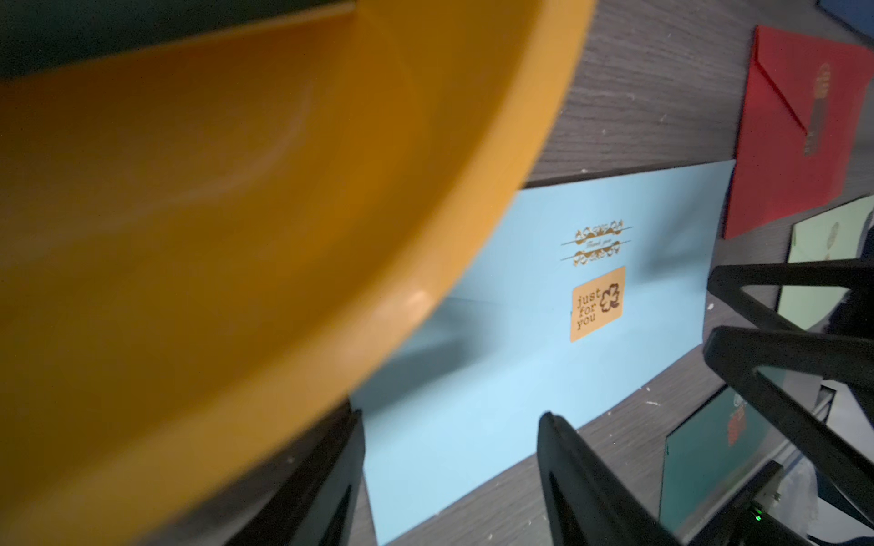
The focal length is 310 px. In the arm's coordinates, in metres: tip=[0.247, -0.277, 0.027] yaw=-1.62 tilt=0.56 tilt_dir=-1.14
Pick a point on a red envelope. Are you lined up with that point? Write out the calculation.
Red envelope: at (775, 152)
Going straight down, the gripper lands at: (424, 410)
Offset right in the picture ≈ 0.250 m
Offset up in the picture ≈ 0.091 m
Picture right, in the arm's axes = (cos(yaw), sin(yaw)) = (cos(-1.62), sin(-1.62)) = (-0.049, -0.999)
Picture up, in the arm's axes = (-sin(yaw), cos(yaw)) = (0.999, -0.049)
Move = offset right × picture right + offset up × picture up = 0.250 × (-0.049, -0.999) + 0.091 × (0.999, -0.049) = (0.079, -0.254) m
New position = tip + move = (0.247, -0.277) + (0.079, -0.254) = (0.326, -0.531) m
Distance to move = √(0.079² + (-0.254)²) = 0.266 m
Lined up (within 0.02 m)? 0.266 ≥ 0.02, so no
